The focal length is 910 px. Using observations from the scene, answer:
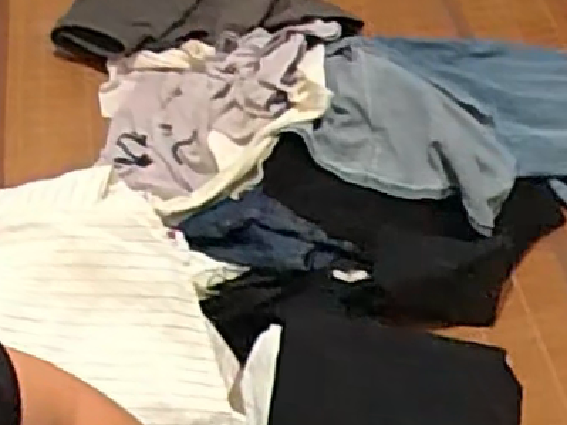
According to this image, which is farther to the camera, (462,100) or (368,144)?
(462,100)

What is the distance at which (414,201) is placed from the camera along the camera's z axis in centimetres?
112.5

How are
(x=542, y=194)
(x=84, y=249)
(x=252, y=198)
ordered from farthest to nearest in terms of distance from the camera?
(x=542, y=194) → (x=252, y=198) → (x=84, y=249)

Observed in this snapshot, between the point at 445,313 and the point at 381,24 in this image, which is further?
the point at 381,24

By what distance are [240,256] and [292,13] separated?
473mm

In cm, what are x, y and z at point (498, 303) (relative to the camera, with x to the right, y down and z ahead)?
(26.6, 11.3, 113.0)

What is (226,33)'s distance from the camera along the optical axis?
4.410ft

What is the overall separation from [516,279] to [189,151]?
465mm

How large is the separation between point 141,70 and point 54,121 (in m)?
0.152

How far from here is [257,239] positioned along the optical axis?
3.471 ft

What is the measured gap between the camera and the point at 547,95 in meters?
1.360

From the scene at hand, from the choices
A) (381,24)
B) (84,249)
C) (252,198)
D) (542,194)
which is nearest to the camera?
(84,249)

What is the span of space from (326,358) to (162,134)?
454mm

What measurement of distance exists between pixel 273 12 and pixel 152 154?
0.305m

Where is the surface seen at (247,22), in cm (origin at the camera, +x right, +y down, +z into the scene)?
(-5.6, -29.9, 141.8)

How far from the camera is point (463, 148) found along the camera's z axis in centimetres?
118.8

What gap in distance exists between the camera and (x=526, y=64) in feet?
4.596

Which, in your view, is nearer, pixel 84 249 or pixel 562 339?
pixel 84 249

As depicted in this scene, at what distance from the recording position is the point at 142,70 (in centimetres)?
137.7

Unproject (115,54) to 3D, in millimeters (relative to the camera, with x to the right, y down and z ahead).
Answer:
(-254, -239, 1364)

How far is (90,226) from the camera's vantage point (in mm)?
758

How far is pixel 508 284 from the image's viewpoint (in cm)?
114.0

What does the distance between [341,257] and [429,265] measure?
0.409 feet
